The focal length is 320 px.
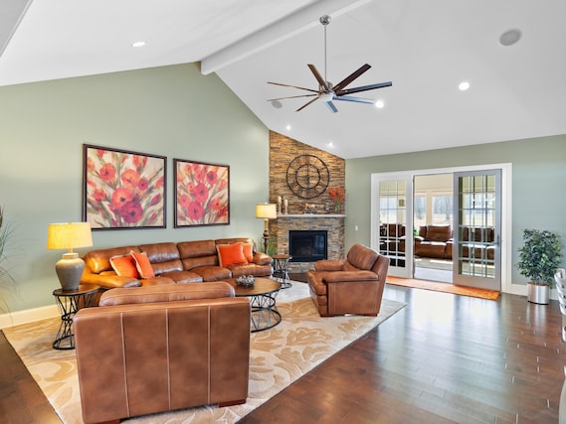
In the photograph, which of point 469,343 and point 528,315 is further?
point 528,315

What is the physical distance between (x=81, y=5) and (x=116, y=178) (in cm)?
284

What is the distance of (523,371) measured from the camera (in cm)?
285

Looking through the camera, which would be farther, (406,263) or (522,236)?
(406,263)

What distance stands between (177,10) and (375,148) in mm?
4978

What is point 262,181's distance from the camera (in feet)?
24.7

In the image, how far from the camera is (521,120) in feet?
17.1

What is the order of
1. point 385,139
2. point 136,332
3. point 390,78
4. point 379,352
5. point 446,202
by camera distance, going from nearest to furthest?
point 136,332
point 379,352
point 390,78
point 385,139
point 446,202

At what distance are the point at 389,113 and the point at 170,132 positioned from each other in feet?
12.9

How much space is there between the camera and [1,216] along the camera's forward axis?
3.90m

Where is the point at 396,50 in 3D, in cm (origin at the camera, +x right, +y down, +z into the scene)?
(158, -225, 445)

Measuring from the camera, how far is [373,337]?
369 centimetres

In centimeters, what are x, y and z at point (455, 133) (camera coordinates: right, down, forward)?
(323, -147, 596)

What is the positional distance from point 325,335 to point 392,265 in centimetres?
415

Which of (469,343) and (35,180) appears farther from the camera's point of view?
(35,180)

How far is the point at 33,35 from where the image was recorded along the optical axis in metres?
2.87

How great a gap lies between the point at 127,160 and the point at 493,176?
645 centimetres

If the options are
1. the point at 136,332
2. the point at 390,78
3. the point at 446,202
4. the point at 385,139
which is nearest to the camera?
the point at 136,332

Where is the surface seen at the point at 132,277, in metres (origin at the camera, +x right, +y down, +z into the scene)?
(-2.05, 0.90, 4.52)

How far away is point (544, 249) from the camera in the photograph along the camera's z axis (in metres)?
5.01

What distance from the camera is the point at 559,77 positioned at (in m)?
4.23

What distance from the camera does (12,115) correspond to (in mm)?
4110

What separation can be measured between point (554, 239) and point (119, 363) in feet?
20.5
